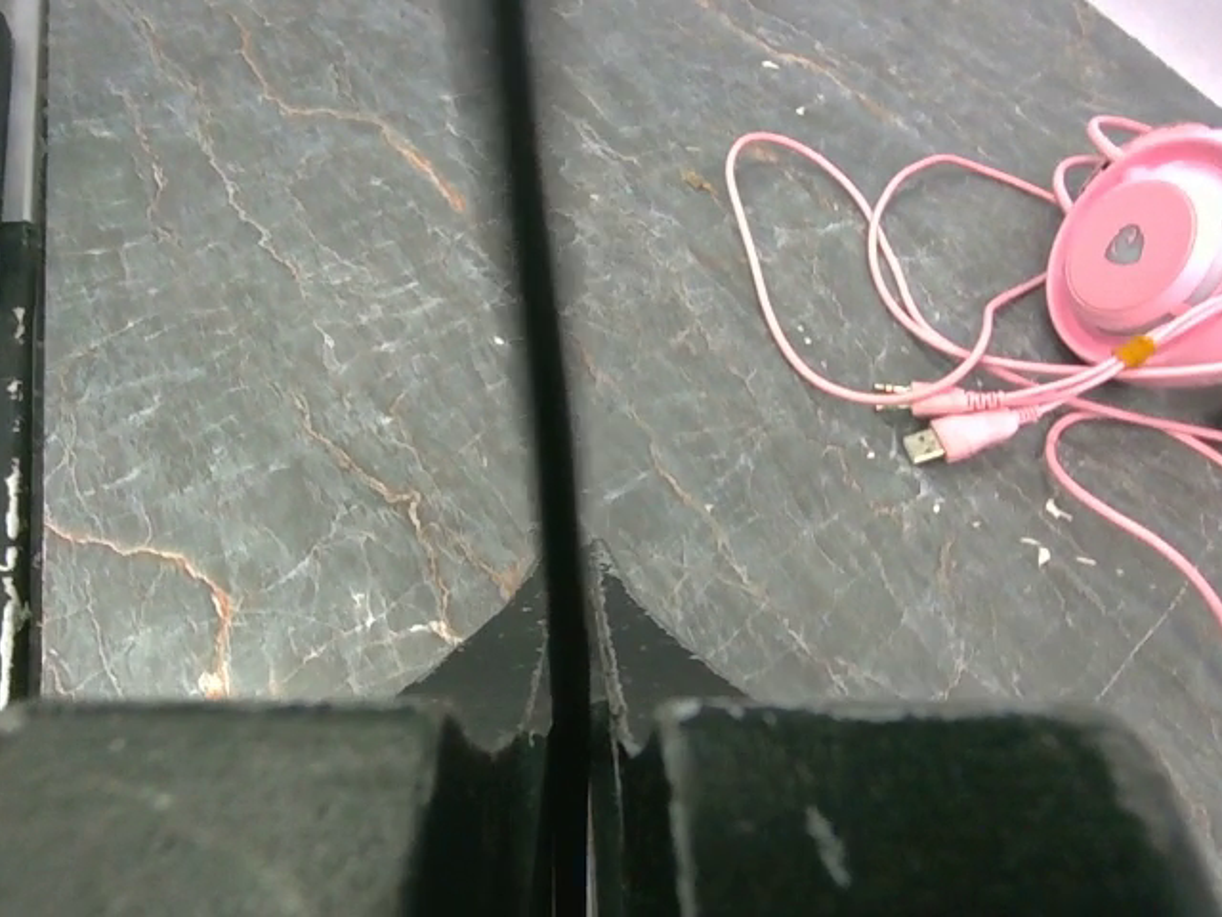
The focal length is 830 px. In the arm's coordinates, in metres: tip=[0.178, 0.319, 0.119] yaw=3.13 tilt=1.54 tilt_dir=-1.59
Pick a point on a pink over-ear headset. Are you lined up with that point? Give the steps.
Pink over-ear headset: pixel (1190, 249)
Going straight down, the gripper lands at: (510, 749)
Error right in the picture ~ 0.239 m
Error up in the picture ~ 0.174 m
Picture right, in the arm's axes = (cos(yaw), sin(yaw)) = (cos(3.13), sin(3.13)) = (-1.000, 0.012)
Picture up, in the arm's axes = (-sin(yaw), cos(yaw)) = (-0.012, -1.000)
Move = error right * picture right + error up * picture up = 0.239 * (-1.000, 0.012) + 0.174 * (-0.012, -1.000) = (-0.241, -0.171) m
Target = tip + move = (0.178, 0.319) + (-0.241, -0.171) = (-0.063, 0.148) m
Length of the move = sqrt((-0.241)**2 + (-0.171)**2) = 0.296 m
Lined up (within 0.02 m)? 0.296 >= 0.02, so no
